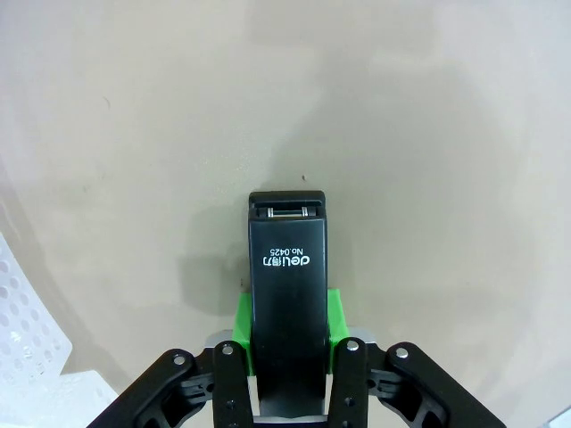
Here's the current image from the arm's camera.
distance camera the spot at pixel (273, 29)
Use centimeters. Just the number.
11.5

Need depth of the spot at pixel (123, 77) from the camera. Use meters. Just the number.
0.120

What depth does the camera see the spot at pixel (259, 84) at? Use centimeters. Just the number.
12.3

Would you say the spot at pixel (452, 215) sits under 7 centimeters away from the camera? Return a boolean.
false

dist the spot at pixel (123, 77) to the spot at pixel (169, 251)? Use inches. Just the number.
3.3

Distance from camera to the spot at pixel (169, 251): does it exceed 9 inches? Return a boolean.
false

